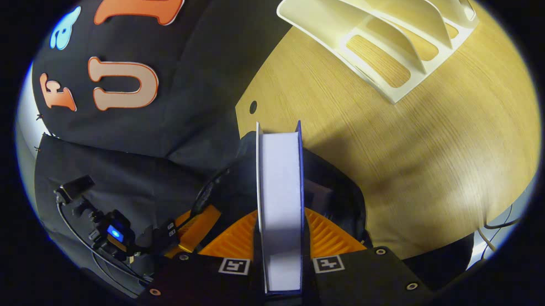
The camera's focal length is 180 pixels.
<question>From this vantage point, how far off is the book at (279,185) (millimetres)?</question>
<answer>~129 millimetres.</answer>
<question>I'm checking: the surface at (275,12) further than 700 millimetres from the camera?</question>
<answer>No.</answer>
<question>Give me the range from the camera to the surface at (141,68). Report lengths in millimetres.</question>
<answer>~387 millimetres.</answer>
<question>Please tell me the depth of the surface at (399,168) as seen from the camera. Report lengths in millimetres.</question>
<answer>~235 millimetres.</answer>
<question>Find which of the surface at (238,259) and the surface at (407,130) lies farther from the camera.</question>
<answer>The surface at (407,130).</answer>
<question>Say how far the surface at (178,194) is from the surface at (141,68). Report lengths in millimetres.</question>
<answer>~698 millimetres.</answer>
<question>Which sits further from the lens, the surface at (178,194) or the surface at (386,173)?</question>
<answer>The surface at (178,194).</answer>
